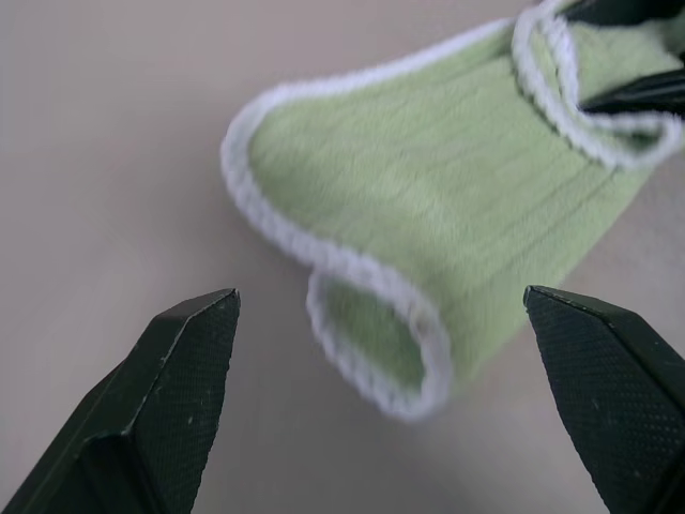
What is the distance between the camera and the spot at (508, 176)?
~19 cm.
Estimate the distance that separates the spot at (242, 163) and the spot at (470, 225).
~10 cm.
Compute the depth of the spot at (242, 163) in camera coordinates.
~17 cm.
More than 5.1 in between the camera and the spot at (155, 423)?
No.
